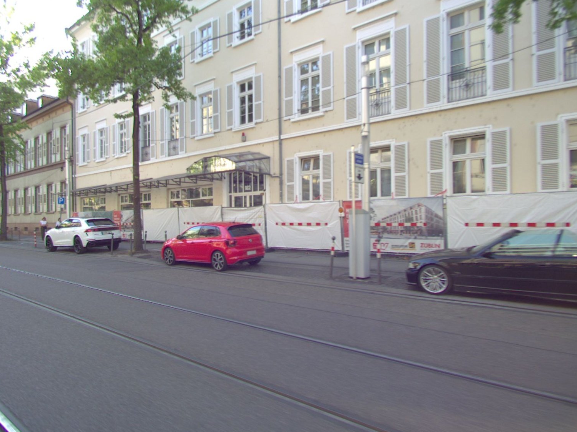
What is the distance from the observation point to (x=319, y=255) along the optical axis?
15.1 m

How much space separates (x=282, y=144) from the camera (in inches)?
661

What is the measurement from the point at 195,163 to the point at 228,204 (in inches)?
125

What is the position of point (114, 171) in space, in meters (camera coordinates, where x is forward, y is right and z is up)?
(25.16, -11.90, 2.94)

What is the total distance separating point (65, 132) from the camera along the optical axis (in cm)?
3029

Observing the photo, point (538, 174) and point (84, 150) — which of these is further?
point (84, 150)

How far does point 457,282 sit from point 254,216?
32.7 ft

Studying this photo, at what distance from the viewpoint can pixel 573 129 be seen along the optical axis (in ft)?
36.9

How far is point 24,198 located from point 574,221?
41833 millimetres

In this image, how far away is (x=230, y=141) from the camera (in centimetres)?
1866

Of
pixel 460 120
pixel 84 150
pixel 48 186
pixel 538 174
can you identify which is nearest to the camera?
pixel 538 174

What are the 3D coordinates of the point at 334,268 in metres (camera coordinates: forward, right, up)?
(11.85, 1.36, -1.54)

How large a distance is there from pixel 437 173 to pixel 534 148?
8.50 ft

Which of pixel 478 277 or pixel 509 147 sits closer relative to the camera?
pixel 478 277

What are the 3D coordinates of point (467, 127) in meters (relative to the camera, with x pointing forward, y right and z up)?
(12.57, 5.52, 2.68)

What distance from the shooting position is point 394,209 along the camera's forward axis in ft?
42.8

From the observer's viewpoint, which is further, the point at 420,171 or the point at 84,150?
the point at 84,150

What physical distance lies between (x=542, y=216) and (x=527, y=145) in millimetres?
2195

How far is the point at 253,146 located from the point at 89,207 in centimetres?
1706

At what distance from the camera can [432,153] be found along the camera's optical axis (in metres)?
13.1

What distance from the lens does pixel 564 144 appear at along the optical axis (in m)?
11.2

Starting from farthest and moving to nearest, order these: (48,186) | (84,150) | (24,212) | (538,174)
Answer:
(24,212)
(48,186)
(84,150)
(538,174)

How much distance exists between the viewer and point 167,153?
858 inches
